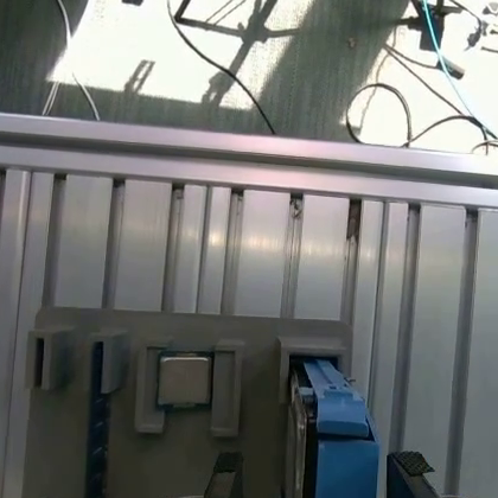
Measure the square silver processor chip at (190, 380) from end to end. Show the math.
True size: about 3.2 cm
Edge pixels: (158, 380), (210, 380)
Size in pixels = 210 - 158 = 52 px
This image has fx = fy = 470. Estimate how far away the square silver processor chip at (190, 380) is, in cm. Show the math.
Depth = focal length * true size / size in pixels = 470 * 3.2 / 52 = 28.9 cm
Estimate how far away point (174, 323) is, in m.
0.305
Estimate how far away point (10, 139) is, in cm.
31.5
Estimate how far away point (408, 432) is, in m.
0.315
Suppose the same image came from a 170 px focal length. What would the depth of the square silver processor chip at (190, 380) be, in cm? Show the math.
Depth = focal length * true size / size in pixels = 170 * 3.2 / 52 = 10.5 cm
